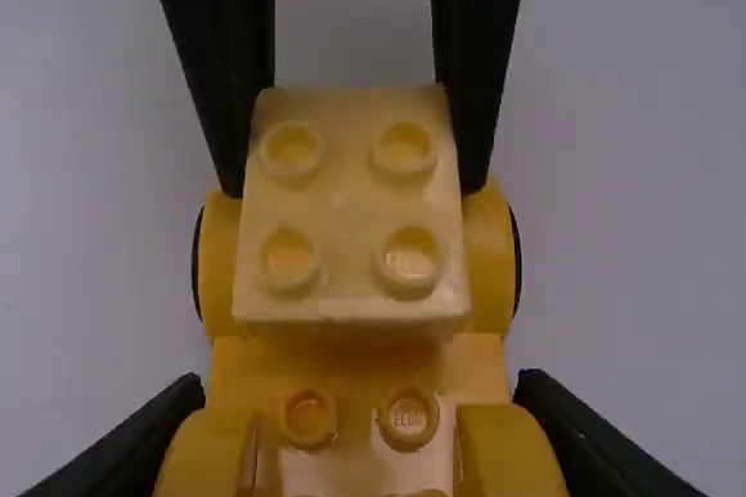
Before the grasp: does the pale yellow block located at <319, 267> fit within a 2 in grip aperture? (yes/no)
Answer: Yes.
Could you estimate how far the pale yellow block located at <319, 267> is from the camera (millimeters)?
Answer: I'd estimate 70 mm.
